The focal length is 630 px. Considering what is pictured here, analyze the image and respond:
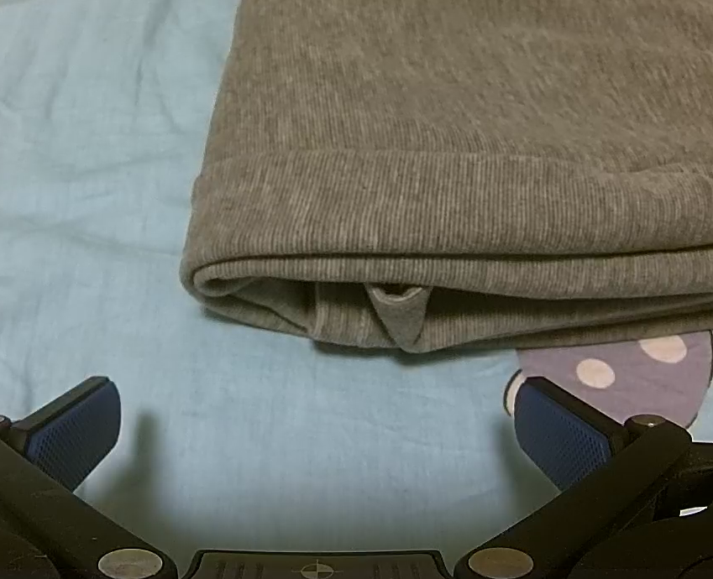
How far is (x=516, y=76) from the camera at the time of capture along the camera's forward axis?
0.202m

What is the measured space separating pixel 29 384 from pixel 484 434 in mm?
140

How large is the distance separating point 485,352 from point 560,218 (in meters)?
0.057

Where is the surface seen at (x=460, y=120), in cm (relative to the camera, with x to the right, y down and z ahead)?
(3.2, -5.0, 18.4)

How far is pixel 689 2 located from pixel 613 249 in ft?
0.435

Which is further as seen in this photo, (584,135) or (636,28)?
(636,28)

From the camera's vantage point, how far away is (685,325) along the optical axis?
0.671 feet

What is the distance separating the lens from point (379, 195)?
0.543 ft

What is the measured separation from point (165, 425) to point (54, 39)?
0.744 feet

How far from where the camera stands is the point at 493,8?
0.219 metres

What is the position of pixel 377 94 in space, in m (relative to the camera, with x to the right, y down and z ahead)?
(0.007, -0.060, 0.190)

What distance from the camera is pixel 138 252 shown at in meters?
0.213

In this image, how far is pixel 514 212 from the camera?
0.526 ft

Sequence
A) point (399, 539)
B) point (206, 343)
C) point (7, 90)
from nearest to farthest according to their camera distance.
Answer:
1. point (399, 539)
2. point (206, 343)
3. point (7, 90)

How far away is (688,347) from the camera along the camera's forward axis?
0.665 ft

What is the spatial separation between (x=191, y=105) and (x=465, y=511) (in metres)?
0.200

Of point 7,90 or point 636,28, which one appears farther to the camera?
point 7,90

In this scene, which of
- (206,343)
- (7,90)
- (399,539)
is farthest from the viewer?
(7,90)

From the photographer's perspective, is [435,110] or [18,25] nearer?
[435,110]

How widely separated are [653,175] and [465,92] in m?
0.066

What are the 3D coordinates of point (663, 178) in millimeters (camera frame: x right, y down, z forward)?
(89, -30, 166)

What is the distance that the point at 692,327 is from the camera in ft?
0.673

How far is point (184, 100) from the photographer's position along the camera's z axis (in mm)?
265
